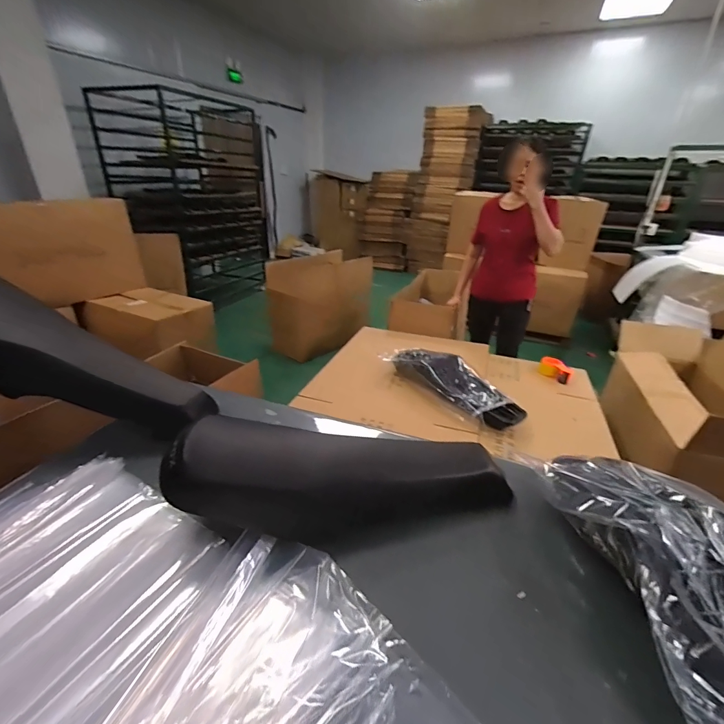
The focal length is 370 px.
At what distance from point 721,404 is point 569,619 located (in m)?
1.546

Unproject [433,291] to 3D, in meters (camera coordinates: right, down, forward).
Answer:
(0.501, -0.496, 2.571)

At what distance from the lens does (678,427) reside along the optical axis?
1.282 metres

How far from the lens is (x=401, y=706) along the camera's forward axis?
0.417 metres

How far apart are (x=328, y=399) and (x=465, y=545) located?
0.837 meters

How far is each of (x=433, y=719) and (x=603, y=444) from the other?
1.033 metres

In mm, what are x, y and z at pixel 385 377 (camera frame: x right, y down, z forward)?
(99, 67, 1544)

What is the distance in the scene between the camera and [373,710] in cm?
41.4

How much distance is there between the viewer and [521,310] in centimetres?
182.2

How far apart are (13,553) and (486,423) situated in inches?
46.44

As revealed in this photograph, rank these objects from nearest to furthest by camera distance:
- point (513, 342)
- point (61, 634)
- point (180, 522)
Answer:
point (61, 634)
point (180, 522)
point (513, 342)

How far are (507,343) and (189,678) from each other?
1846mm

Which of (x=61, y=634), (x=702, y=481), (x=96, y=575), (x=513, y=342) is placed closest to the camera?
(x=61, y=634)

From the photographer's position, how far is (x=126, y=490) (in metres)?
0.706

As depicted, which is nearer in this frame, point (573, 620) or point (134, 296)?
point (573, 620)

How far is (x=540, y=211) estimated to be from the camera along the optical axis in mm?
1538

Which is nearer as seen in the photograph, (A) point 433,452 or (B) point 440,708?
(B) point 440,708

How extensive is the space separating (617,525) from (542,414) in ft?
2.942

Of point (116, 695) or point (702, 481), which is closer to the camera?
point (116, 695)

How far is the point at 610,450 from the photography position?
114.1 cm

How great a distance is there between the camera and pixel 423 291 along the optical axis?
8.524ft

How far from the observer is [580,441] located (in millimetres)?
1193

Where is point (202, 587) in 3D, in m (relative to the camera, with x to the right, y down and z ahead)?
(-0.225, 0.318, 0.517)
